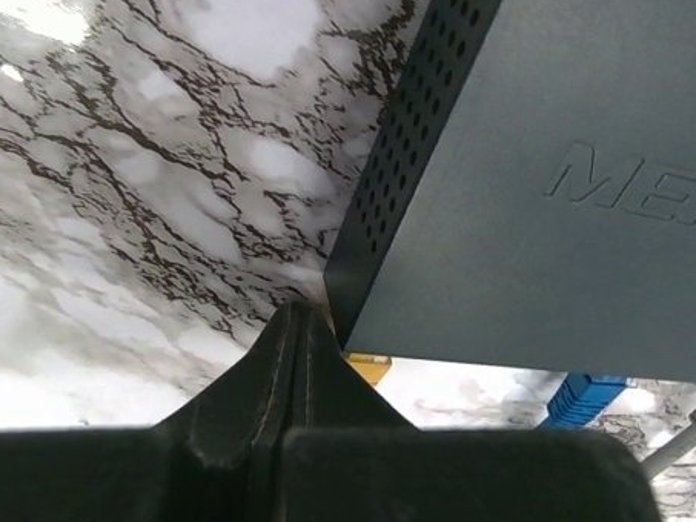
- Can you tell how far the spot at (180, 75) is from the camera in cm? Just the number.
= 10.7
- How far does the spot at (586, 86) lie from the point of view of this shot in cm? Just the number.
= 9.1
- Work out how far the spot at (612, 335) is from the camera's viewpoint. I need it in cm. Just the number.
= 12.7
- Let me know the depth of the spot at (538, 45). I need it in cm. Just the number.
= 8.6
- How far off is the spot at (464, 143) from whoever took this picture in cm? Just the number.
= 9.4
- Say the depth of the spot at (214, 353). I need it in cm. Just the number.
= 15.5
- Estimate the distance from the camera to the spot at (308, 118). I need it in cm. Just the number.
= 11.8
